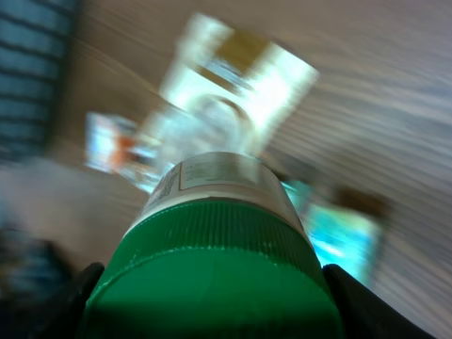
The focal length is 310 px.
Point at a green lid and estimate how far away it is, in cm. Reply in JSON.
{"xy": [213, 272], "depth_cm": 7.2}
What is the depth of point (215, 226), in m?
0.077
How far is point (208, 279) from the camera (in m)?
0.072
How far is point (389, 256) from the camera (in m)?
0.263
